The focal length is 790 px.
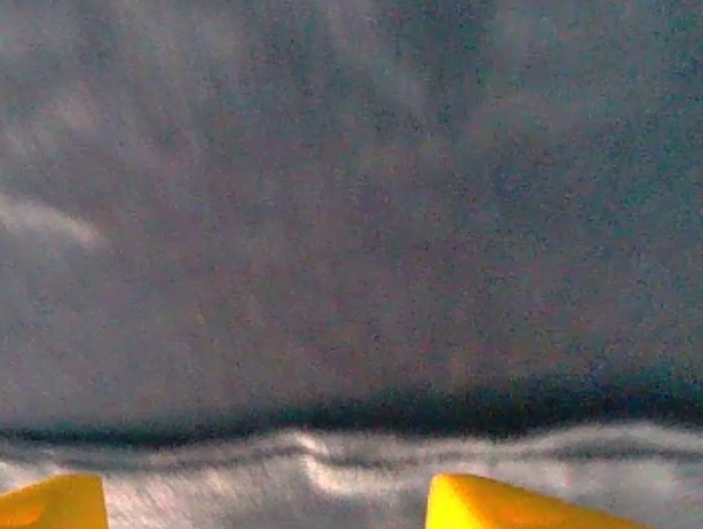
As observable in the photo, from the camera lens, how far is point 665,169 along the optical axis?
119 millimetres

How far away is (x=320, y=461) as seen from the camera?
153 millimetres

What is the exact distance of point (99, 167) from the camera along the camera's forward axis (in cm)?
13.7

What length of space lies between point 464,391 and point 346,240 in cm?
3.3

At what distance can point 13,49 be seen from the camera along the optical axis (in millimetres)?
131

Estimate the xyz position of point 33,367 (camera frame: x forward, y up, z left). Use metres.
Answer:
(0.159, -0.022, 0.067)

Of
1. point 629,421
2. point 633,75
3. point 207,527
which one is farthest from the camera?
point 207,527

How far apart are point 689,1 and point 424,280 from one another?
56 millimetres

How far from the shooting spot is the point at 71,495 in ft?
0.27

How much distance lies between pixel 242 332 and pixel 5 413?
63mm

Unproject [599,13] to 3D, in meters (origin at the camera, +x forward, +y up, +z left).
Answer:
(0.112, 0.035, -0.034)

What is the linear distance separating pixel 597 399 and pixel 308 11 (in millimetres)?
78

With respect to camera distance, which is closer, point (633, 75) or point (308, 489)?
point (633, 75)

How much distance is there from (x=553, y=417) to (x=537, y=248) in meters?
0.03

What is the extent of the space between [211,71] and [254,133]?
12 mm

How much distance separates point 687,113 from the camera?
0.12m

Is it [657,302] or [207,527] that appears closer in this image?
[657,302]

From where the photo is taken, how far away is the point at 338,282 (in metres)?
0.14

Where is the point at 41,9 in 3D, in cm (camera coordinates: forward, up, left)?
(12.7, 4.4, 5.3)

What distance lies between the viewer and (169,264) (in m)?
0.14

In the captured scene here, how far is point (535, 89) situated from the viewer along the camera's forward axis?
0.387 feet

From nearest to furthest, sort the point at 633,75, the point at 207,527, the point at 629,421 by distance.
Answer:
the point at 633,75 < the point at 629,421 < the point at 207,527
